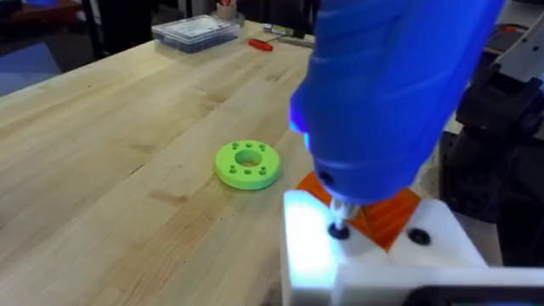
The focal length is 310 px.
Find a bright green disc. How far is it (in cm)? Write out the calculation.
Pixel: (246, 158)
Edge pixels: (215, 164), (279, 164)
Size in pixels = 279 - 215 = 64 px
Actual size ≈ 8.5 cm
Depth = focal length · actual size / size in pixels = 310 · 8.5 / 64 = 41.2 cm
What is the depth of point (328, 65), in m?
0.090
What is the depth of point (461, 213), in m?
0.405
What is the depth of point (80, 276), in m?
0.289
